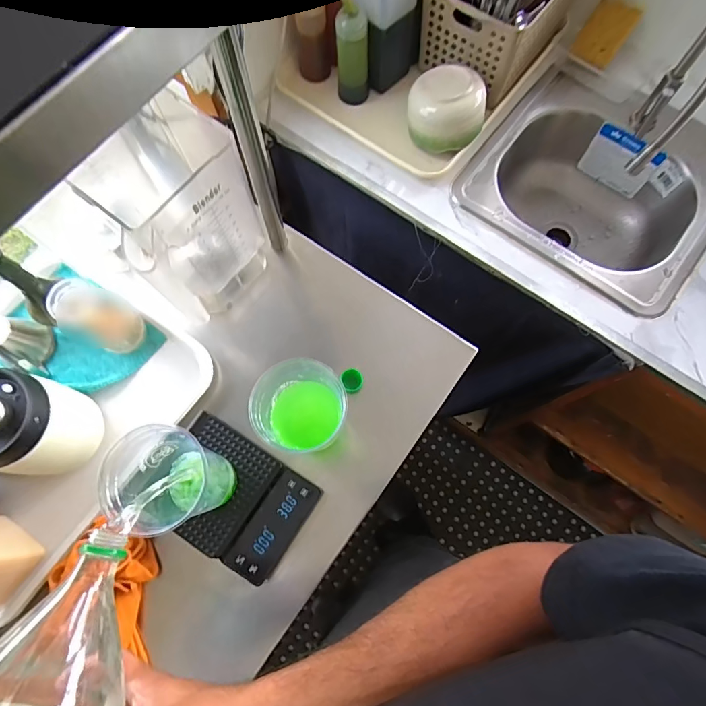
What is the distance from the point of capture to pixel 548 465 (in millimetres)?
1217

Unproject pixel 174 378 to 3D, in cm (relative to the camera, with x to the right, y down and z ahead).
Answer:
(-23.6, 3.6, 56.7)

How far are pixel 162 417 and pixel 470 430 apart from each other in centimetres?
96.8

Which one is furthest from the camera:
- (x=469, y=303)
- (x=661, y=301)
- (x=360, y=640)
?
(x=469, y=303)

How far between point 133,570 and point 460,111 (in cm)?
74.3

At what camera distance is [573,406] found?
964 millimetres

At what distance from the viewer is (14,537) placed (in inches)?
18.68

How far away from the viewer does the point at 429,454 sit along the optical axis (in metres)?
1.315

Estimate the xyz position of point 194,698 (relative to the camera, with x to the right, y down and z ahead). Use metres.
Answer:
(-0.104, 0.227, 0.268)

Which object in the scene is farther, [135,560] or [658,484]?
[658,484]

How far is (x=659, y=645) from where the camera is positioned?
172 mm

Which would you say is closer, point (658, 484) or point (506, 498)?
point (658, 484)

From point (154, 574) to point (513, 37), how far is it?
83.8cm

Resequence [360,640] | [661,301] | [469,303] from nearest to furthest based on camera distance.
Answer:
[360,640] → [661,301] → [469,303]

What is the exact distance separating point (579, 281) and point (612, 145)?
0.276 meters

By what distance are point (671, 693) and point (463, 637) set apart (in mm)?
156

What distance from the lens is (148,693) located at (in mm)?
277

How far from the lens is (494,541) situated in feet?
3.991

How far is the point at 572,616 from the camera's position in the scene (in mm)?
274

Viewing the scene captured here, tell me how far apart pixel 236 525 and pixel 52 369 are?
0.323m

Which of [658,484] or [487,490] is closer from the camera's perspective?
[658,484]

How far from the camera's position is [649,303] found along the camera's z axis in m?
0.603

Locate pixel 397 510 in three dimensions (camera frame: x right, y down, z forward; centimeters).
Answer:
(13.2, 47.3, 124.1)
